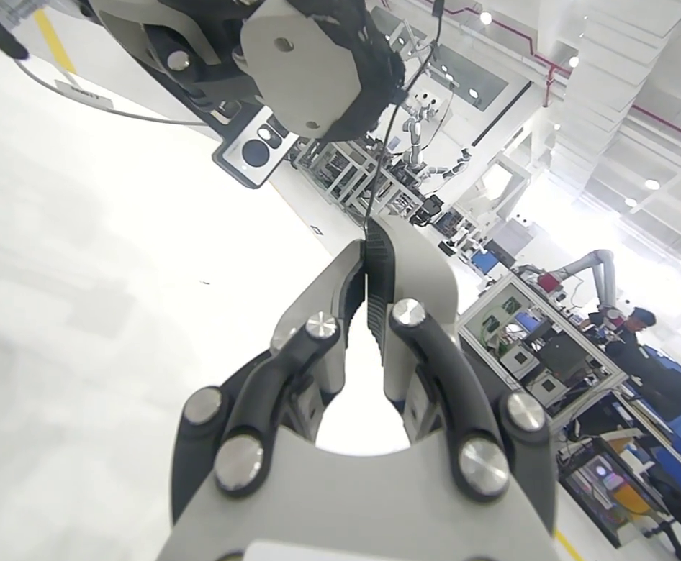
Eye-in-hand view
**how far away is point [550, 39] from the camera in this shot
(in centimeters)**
~442.2 centimeters

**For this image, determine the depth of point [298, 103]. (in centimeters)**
~12.3 centimeters

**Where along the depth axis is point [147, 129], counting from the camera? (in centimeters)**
~59.6 centimeters

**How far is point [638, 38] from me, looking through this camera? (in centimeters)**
~331.0 centimeters

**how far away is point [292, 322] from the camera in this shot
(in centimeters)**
~8.9 centimeters

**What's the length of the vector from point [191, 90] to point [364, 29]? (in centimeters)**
~7.5 centimeters

